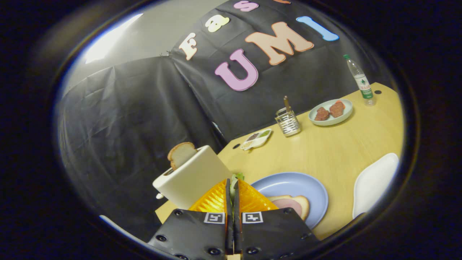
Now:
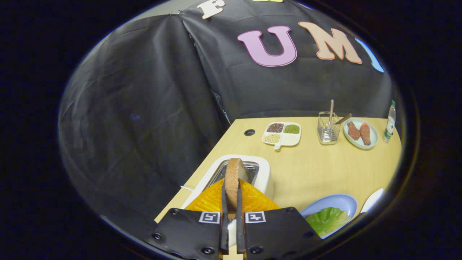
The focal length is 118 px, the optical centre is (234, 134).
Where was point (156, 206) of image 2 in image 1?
hidden
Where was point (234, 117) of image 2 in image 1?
[230, 140]
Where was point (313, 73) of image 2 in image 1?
[277, 82]
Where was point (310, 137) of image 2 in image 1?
[278, 134]
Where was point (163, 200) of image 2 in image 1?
hidden
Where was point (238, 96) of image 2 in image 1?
[230, 121]
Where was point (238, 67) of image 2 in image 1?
[222, 98]
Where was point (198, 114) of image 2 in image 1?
[199, 139]
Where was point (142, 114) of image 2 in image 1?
[157, 139]
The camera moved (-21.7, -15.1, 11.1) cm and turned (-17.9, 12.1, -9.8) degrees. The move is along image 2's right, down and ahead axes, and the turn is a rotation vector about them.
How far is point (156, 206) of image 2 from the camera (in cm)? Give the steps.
Match in image 1: hidden, so can't triangulate
Depth by eye ~ 43.7 cm
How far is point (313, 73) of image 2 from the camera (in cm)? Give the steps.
Match in image 1: (277, 82)
Lens distortion: too large to triangulate
Depth by eye ~ 47.4 cm
